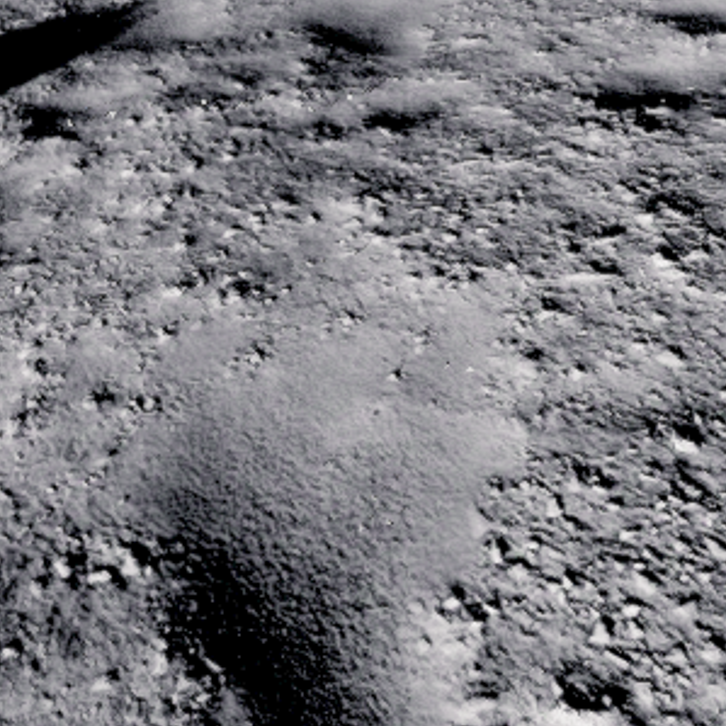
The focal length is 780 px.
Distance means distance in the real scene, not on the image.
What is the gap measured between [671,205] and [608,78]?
1293mm

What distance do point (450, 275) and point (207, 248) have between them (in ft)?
3.95

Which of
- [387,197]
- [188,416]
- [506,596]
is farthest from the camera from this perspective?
[387,197]

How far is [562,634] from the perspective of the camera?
7.00ft

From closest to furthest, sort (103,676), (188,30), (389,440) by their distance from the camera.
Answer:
1. (103,676)
2. (389,440)
3. (188,30)

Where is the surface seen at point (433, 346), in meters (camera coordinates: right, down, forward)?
(0.28, -0.08, 2.98)

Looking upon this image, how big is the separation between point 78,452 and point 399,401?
3.67ft

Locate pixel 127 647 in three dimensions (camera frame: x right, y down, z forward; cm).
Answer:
(-60, 74, 248)

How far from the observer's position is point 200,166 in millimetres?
4354

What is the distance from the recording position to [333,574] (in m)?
2.45

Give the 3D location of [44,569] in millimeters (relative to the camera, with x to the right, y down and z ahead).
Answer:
(-914, 579, 2737)

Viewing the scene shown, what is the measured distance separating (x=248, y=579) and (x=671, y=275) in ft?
5.98

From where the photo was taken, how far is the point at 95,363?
3.37m

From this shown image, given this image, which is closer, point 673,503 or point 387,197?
point 673,503

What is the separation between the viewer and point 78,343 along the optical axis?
3.48 m

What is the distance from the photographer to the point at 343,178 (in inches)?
156

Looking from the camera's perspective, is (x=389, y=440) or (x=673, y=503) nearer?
(x=673, y=503)

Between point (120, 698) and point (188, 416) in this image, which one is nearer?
point (120, 698)

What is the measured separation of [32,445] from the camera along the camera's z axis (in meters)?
3.13

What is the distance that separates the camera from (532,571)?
89.4 inches

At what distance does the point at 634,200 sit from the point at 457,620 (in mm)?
1970

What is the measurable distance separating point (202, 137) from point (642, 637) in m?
3.63

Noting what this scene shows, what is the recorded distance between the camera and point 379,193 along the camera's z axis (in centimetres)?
379
